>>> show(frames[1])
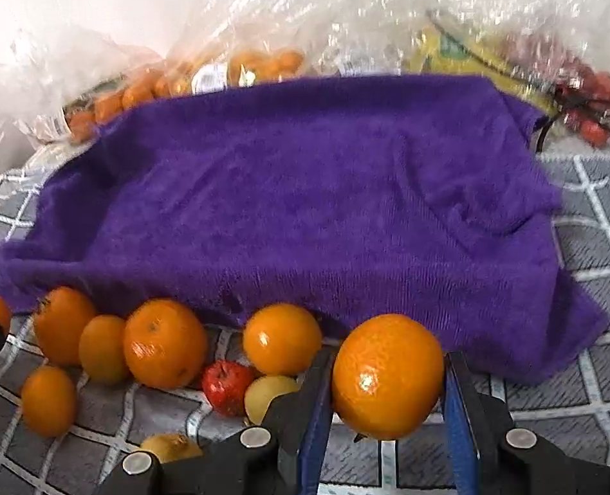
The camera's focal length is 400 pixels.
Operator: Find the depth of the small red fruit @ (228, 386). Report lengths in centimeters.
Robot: About 15.7 cm.
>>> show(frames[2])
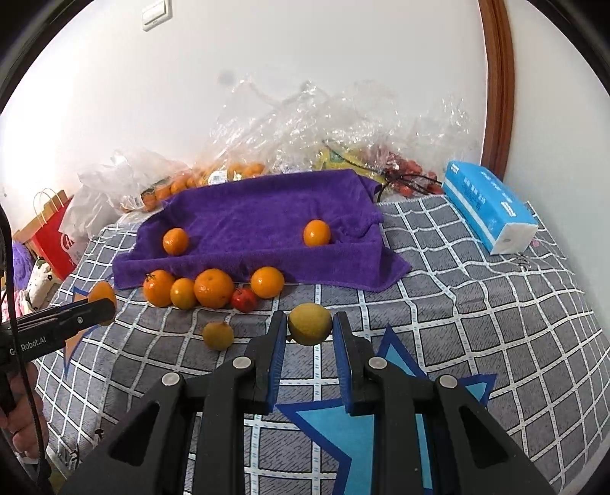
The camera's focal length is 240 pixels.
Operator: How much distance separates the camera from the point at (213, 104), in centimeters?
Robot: About 41.7 cm.
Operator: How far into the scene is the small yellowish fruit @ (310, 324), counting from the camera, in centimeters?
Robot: About 11.4 cm.
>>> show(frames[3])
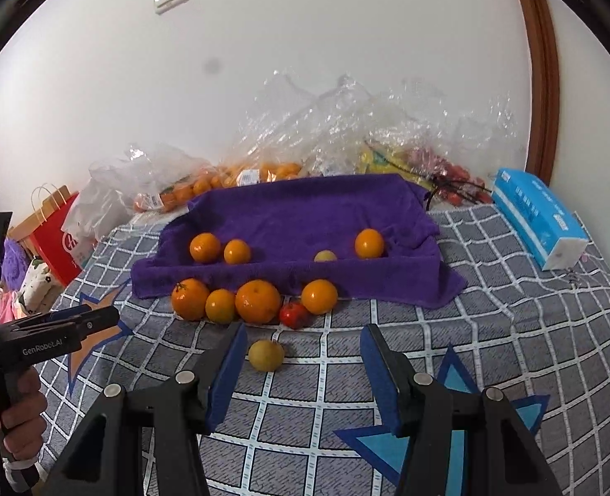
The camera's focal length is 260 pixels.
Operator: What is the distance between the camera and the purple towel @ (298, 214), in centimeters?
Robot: About 37.8 cm.
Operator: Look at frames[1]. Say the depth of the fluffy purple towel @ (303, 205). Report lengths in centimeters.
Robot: About 24.6 cm.
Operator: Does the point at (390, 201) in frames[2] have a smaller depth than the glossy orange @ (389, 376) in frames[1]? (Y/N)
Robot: N.
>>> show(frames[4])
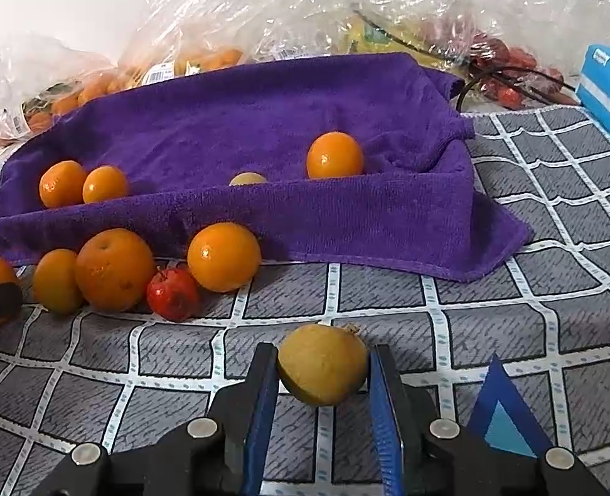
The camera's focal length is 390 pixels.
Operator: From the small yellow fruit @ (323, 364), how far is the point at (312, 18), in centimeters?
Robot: About 35.7 cm.
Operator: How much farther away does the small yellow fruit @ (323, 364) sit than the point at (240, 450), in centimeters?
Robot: About 3.5 cm.
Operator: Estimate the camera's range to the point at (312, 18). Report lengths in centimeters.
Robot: About 34.4 cm.
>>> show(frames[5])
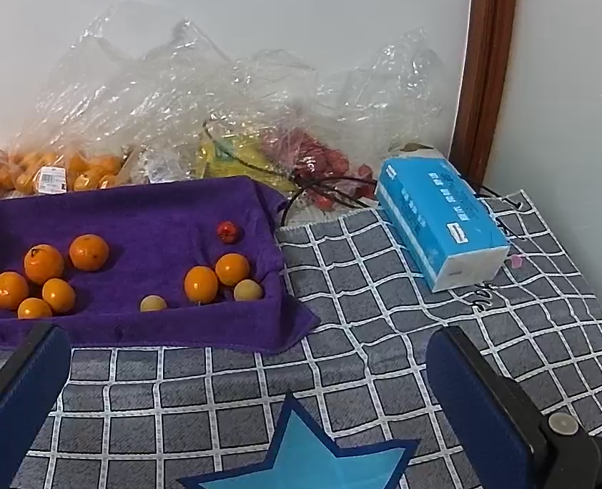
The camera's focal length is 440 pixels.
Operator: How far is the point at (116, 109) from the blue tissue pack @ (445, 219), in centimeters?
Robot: About 43.2 cm.
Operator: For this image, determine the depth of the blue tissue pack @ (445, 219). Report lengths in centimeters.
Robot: About 43.2 cm.
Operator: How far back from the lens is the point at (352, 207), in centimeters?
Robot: About 53.5 cm.
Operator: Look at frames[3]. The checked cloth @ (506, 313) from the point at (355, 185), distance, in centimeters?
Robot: About 28.4 cm.
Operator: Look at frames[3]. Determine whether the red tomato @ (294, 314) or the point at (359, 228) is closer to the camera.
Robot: The red tomato @ (294, 314).
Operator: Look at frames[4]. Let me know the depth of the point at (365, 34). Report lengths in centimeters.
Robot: About 32.9 cm.
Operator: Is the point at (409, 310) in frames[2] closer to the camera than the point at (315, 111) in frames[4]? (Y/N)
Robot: Y.
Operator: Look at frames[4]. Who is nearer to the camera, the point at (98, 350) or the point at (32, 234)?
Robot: The point at (98, 350).
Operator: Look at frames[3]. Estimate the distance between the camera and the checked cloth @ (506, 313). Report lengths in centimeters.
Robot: About 17.2 cm.
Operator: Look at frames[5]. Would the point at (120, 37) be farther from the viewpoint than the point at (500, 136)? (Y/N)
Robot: N.
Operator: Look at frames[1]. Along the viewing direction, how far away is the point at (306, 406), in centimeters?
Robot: About 8.5 cm.
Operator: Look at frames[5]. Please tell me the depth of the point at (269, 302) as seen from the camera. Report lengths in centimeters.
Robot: About 37.9 cm.
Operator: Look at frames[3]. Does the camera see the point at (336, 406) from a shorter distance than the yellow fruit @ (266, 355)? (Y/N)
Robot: Y.
